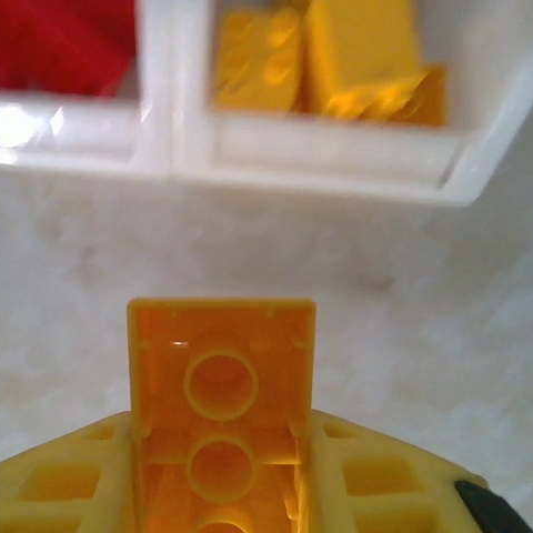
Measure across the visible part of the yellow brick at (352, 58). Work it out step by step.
Actual size ≈ 3.8 cm
Opposite edges: (308, 60), (419, 56)
Size in the image = √((419 - 308)² + (60 - 56)²) = 111 px
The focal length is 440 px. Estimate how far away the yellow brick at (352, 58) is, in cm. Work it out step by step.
Depth = focal length · actual size / size in the image = 440 · 3.8 / 111 = 15.1 cm
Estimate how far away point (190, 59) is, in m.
0.14
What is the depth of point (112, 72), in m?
0.18
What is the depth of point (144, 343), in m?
0.08
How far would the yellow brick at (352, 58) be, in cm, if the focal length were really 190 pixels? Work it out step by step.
Depth = focal length · actual size / size in the image = 190 · 3.8 / 111 = 6.5 cm
